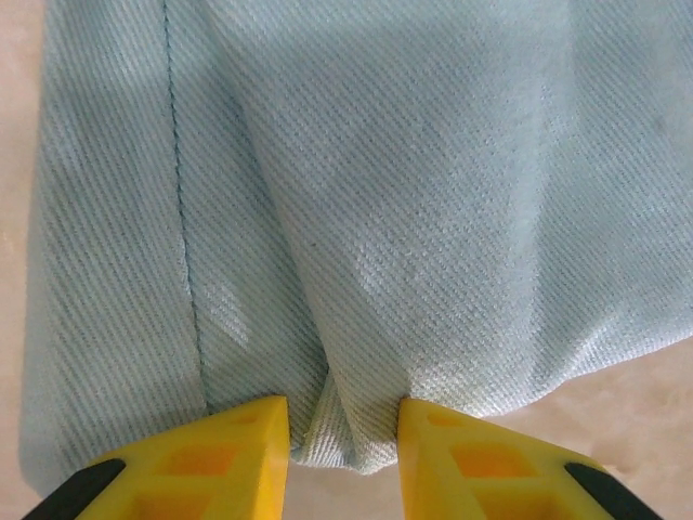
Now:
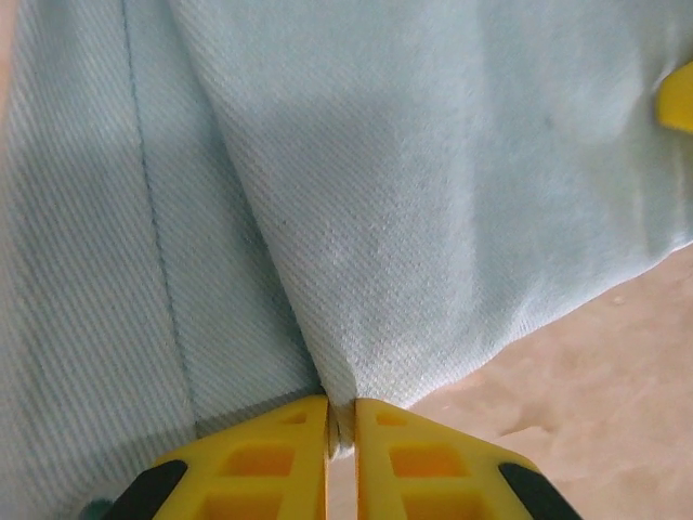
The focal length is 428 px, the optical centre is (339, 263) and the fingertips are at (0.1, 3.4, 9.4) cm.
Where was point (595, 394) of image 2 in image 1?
[683, 437]
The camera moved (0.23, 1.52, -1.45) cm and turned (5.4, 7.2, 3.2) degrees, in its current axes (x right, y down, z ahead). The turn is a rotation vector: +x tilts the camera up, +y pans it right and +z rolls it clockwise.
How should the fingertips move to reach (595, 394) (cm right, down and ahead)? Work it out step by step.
In image 1: (683, 437)
Lens distortion: small
Without the rotation = (683, 437) rotated by (-5.4, -7.2, -3.2) degrees = (623, 450)
Disparity in y = 450 - 394 = 56 px
Pixels from centre = 450 - 263 = 187 px
Depth = (focal length * move down - pixels from centre * move ahead) / disparity = (428 * 1.52 - 187 * (-1.45)) / 56 = (650.56 - (-271.15)) / 56 = 921.71 / 56 = 16.5 cm
Right of the camera = (x - centre x) * depth / focal length = (595 - 339) * 16.5 / 428 = 9.9 cm
Down from the camera = (y - centre y) * depth / focal length = (394 - 263) * 16.5 / 428 = 5.1 cm
From the fingertips = (right, down, depth) - fingertips = (9.9, 5.1, 16.5) - (0.1, 3.4, 9.4) = (9.8, 1.7, 7.1) cm
Would closing now pinch that exact spot? no
